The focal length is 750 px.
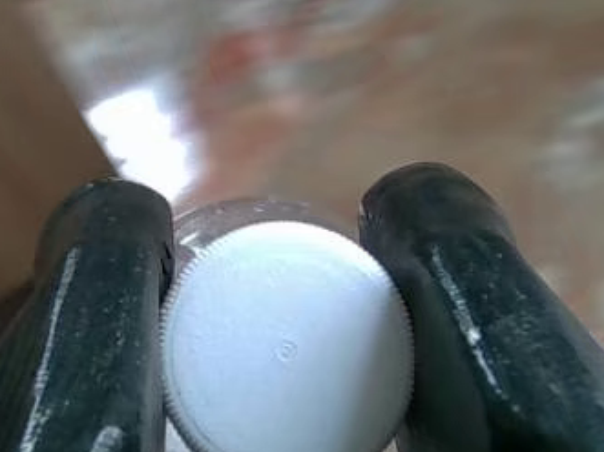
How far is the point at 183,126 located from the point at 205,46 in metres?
0.063

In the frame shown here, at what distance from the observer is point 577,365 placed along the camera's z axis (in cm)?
6.5

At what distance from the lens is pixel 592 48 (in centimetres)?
32.2

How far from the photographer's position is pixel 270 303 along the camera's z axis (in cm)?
8.2

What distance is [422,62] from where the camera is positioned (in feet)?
1.138

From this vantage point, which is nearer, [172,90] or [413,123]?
[413,123]

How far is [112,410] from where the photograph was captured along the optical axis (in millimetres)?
58

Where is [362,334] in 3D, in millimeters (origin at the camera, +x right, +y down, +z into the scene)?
(6, 11, 81)

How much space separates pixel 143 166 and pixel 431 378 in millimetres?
303

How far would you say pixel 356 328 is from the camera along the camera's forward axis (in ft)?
0.265

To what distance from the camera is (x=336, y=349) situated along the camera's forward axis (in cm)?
8.0

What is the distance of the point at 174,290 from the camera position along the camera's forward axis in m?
0.081

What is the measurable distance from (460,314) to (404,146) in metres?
0.253

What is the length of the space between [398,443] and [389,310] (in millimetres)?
18

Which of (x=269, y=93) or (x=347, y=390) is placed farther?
(x=269, y=93)

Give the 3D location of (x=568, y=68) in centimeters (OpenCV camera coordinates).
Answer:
(11.1, -6.7, 32.0)

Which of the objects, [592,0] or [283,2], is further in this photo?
[283,2]

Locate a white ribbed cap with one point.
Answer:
(285, 374)
